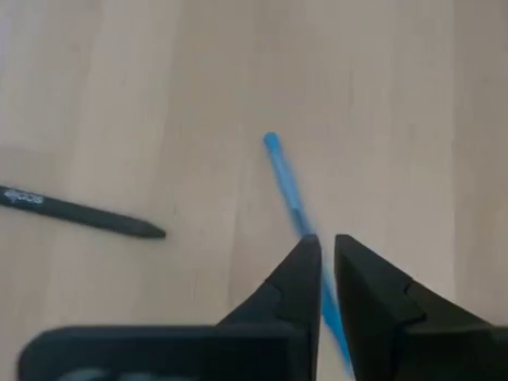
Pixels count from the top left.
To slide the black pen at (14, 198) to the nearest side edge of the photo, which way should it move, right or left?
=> left
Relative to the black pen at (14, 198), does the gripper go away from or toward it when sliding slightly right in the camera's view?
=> away from
